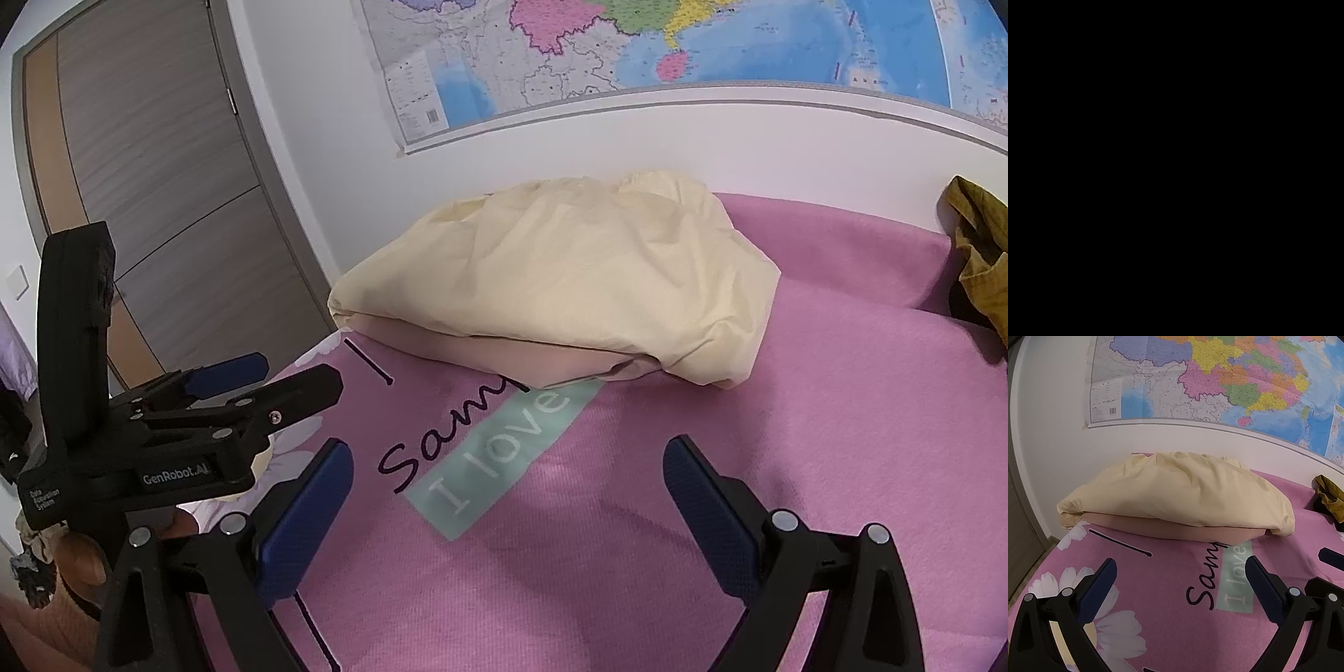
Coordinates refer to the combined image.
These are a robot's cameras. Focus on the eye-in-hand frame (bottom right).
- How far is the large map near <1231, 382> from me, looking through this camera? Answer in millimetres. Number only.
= 309
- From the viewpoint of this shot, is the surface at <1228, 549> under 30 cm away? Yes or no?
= Yes.
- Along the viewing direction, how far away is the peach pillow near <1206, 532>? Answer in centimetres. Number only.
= 23.2
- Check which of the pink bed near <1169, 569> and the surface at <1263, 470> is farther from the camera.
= surface at <1263, 470>
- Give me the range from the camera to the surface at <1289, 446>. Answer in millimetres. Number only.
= 346
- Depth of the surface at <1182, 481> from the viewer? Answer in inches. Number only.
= 10.0
